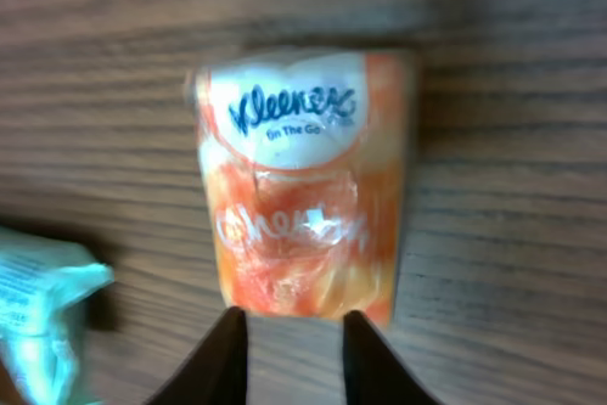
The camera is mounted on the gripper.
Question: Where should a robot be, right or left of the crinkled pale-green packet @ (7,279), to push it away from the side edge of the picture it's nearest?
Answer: left

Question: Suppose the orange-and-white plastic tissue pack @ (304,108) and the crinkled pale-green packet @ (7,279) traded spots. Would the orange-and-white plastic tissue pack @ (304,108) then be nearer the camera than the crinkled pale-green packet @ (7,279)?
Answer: no

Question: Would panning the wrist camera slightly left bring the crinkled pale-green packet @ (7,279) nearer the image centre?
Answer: yes

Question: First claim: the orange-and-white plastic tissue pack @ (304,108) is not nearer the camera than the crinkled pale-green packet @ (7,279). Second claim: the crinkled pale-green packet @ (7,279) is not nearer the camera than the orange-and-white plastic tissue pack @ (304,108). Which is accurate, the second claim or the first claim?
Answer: the second claim

